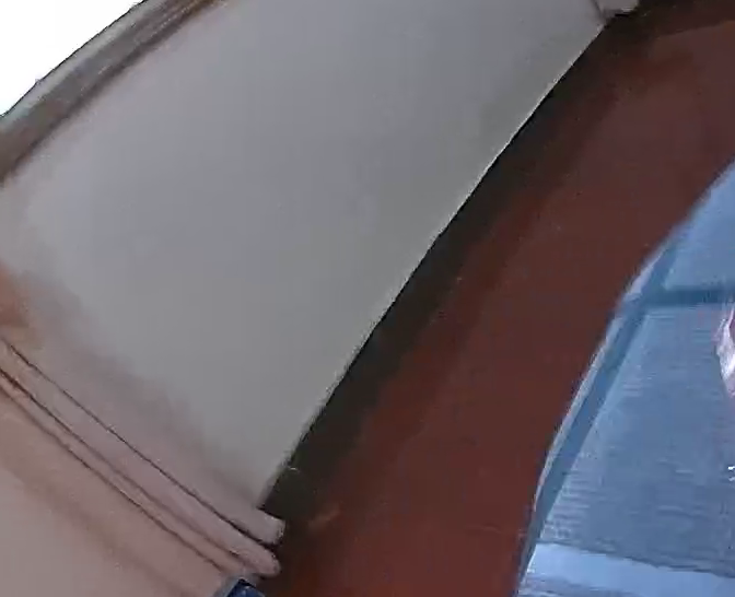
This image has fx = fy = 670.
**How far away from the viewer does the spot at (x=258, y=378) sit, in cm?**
128.3

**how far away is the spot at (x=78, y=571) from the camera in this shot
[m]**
0.985

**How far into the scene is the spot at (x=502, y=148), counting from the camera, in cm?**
179.6

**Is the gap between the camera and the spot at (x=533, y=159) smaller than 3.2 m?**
Yes

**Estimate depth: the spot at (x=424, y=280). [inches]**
61.8

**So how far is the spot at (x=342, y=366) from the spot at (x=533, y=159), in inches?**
34.2

